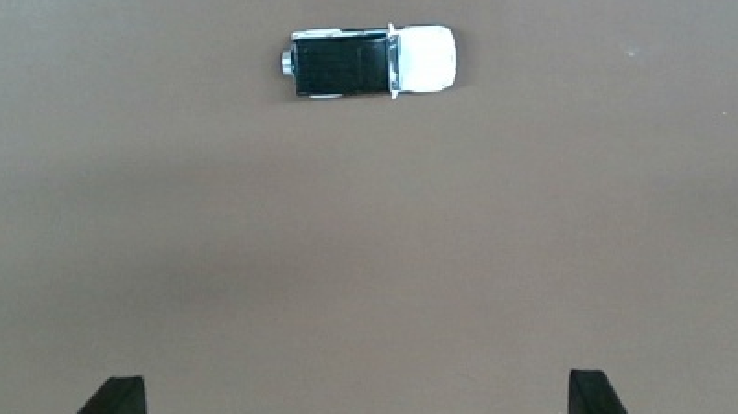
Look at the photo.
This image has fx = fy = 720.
The vertical component of the white jeep toy located at (374, 61)'s offset from the gripper axis, in the wrist image, is 73 mm up.
The remaining forward travel before the fingers are even with the white jeep toy located at (374, 61) is 388 mm.
